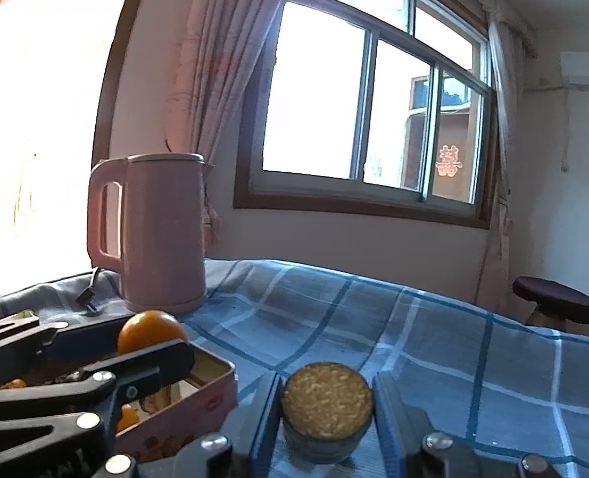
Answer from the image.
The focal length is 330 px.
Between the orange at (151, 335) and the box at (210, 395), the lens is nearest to the orange.
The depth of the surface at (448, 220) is 1.9 m.
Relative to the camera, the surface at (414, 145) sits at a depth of 1.8 m.
